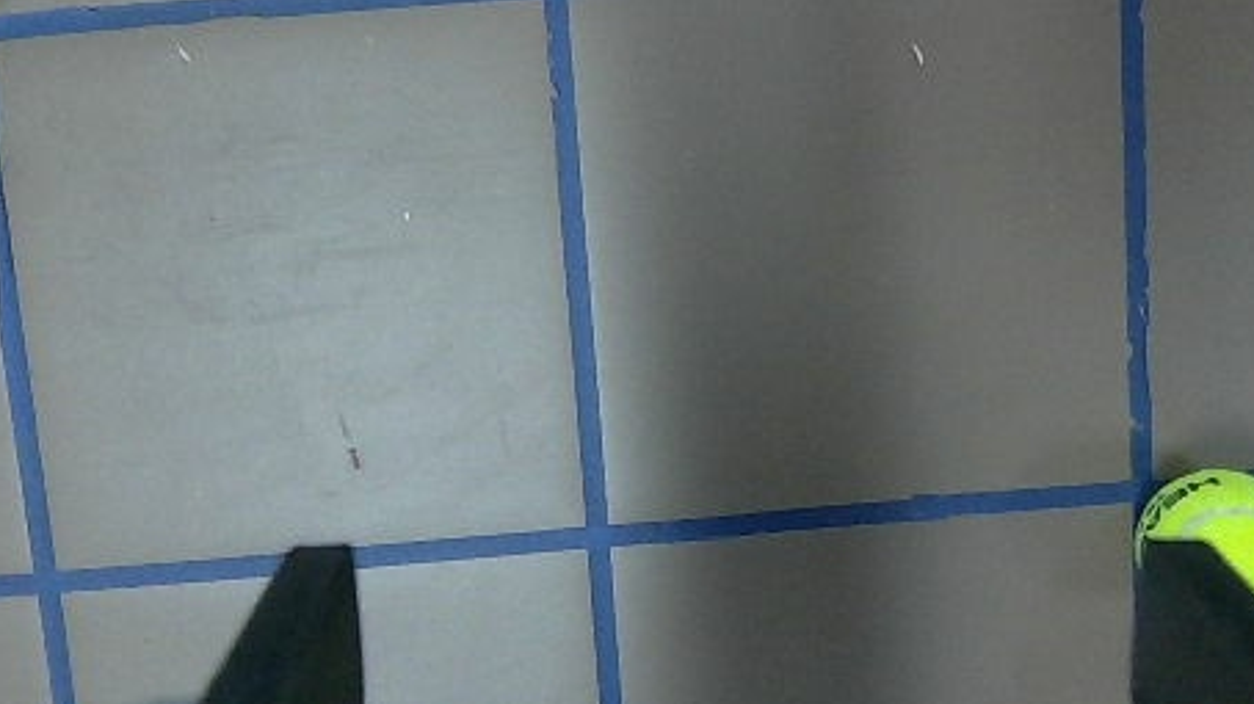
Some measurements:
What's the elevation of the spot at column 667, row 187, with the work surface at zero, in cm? 0.0 cm.
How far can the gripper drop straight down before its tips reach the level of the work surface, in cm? 38.8 cm.
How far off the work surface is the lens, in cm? 54.1 cm.
